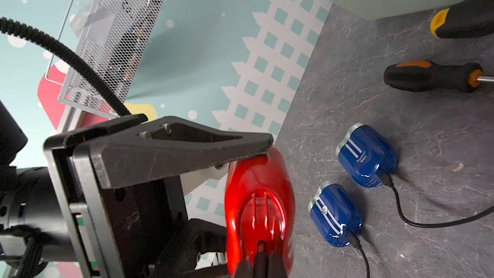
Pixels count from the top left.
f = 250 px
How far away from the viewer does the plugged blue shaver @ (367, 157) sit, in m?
0.276m.

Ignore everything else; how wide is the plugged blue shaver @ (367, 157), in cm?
6.1cm.

